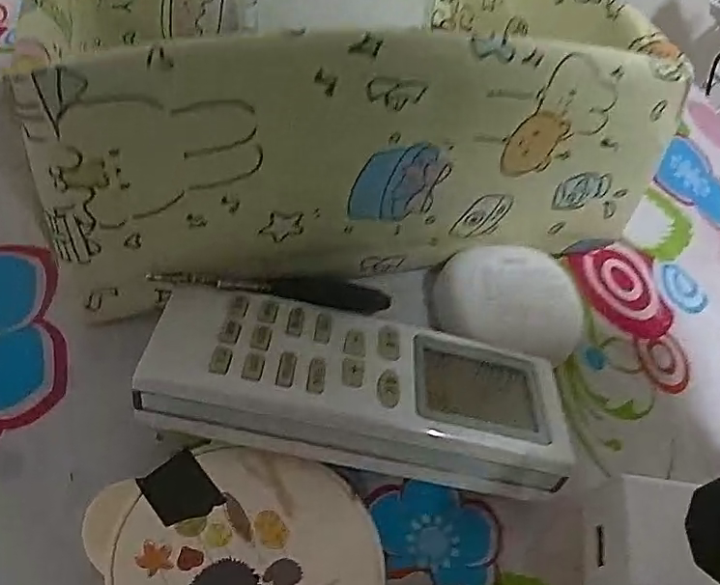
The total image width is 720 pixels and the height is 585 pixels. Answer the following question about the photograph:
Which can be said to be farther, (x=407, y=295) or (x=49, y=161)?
(x=407, y=295)

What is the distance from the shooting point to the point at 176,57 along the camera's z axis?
0.371 feet

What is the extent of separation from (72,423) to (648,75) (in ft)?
0.661

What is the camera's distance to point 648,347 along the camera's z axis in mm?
222

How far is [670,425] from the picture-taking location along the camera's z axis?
0.202m

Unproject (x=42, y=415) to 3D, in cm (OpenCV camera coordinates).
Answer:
(-9.5, 3.4, 15.7)

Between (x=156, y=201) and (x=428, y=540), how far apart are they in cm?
11.9

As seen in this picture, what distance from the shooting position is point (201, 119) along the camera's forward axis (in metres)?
0.127

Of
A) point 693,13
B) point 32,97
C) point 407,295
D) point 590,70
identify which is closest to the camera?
point 32,97

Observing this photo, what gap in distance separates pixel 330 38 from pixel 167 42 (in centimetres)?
3.4

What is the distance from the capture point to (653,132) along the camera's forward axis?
0.578 feet

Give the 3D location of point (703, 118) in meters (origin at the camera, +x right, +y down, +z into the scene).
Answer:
(0.250, -0.140, 0.370)

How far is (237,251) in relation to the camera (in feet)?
0.555

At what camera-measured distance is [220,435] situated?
150 mm

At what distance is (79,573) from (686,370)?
23.4 cm

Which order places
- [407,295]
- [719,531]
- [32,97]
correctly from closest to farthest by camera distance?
[719,531]
[32,97]
[407,295]

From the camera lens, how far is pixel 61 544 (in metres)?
0.136

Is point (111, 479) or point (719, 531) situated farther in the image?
point (111, 479)

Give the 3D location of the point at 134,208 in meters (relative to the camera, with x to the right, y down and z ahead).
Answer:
(-0.055, -0.023, 0.141)

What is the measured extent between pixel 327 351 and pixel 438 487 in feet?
0.174

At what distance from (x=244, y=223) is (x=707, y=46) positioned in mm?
961

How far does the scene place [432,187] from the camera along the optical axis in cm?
17.2

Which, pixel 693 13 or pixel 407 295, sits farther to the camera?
pixel 693 13
